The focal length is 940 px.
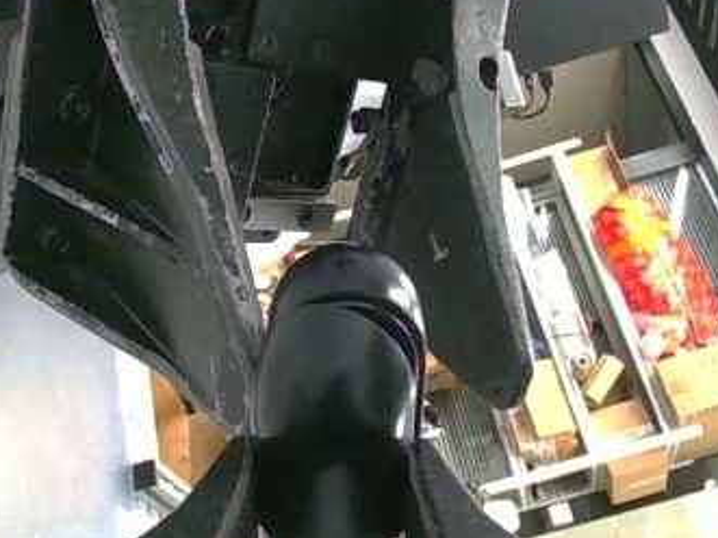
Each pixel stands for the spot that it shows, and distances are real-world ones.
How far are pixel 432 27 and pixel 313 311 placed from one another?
117mm

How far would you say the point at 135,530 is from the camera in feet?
2.93

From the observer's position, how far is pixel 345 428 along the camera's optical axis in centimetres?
12.2

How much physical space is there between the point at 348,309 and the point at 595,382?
4074 mm

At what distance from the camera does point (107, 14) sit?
17.0 cm

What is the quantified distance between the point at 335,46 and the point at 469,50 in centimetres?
3.3

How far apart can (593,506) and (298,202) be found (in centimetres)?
417.3

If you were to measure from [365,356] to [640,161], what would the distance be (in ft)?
15.70

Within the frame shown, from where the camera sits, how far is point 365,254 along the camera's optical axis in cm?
14.7

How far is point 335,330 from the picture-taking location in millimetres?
128

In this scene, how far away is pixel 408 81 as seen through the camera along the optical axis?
23.1 cm

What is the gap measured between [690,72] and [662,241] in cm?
104.8

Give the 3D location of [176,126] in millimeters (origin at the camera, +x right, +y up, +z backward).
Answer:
(-33, 26, -171)

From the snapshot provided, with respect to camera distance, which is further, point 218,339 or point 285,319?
point 218,339

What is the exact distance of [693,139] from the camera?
15.348 feet

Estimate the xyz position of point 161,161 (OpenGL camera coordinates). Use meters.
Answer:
(-0.038, 0.020, -0.179)

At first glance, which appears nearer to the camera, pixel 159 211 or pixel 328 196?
pixel 159 211

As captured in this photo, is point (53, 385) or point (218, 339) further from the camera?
point (53, 385)

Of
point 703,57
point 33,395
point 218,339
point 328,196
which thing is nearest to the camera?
point 218,339

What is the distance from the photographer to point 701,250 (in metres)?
4.54

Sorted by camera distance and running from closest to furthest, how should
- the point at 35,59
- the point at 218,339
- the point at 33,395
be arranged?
1. the point at 218,339
2. the point at 35,59
3. the point at 33,395

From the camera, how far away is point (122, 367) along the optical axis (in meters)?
1.00

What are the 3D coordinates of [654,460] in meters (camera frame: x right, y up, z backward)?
(1.277, -0.834, -4.003)
